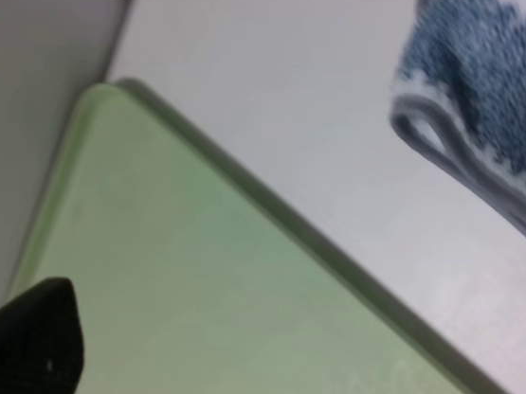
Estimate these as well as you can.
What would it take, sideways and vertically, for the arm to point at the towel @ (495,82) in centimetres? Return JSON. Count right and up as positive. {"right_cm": 6.6, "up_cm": 2.6}
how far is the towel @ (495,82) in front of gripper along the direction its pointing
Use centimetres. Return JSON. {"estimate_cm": 9.4}
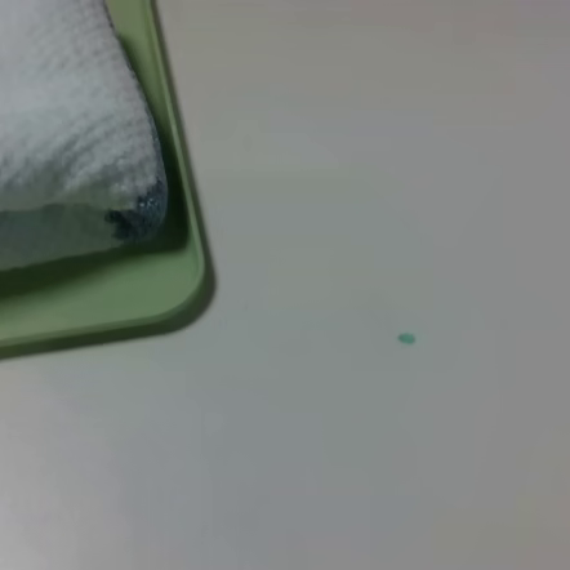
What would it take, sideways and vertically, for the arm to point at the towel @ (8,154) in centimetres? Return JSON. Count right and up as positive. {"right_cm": -11.4, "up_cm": 0.9}
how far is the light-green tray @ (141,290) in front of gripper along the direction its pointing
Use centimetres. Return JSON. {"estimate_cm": 26.7}
